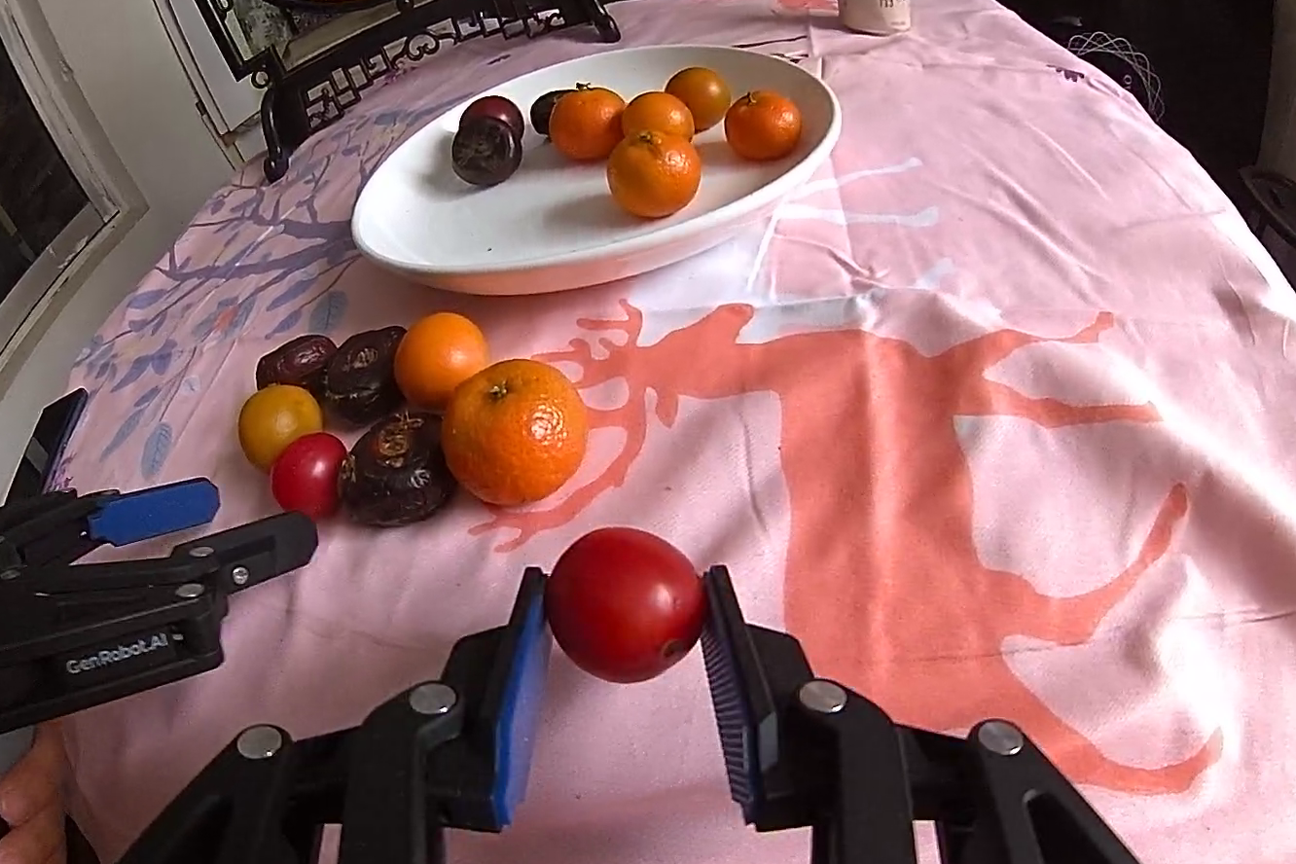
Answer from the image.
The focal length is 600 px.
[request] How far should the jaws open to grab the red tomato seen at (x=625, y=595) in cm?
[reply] around 3.0cm
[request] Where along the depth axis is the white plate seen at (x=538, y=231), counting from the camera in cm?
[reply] around 27.0cm
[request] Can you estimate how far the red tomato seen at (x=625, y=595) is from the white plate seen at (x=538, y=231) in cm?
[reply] around 21.2cm
